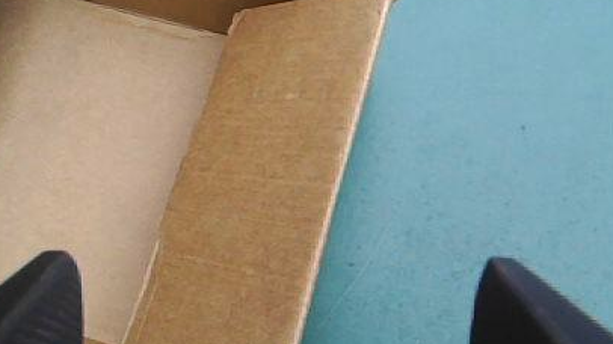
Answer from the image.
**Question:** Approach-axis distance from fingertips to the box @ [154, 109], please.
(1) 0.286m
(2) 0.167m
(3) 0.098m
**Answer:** 1

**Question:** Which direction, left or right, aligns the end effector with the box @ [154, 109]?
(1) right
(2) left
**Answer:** 2

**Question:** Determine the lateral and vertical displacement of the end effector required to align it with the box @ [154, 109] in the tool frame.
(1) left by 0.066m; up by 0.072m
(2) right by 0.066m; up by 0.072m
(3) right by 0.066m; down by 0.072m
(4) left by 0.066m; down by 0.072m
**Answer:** 4

